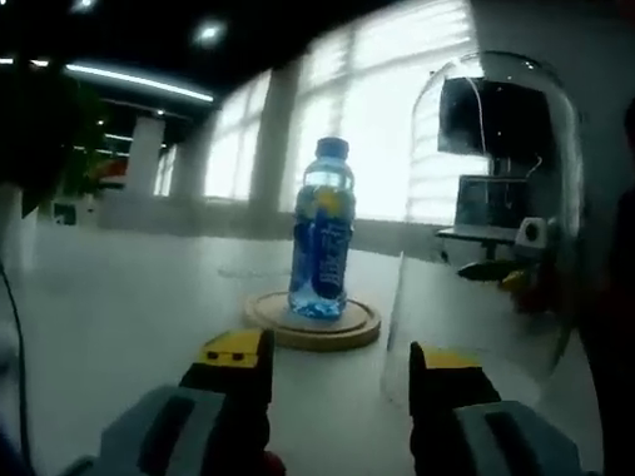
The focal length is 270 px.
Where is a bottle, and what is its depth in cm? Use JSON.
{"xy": [326, 202], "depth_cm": 28.6}
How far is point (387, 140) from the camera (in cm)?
172.2
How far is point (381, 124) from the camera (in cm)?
175.9
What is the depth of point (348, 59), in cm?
199.5
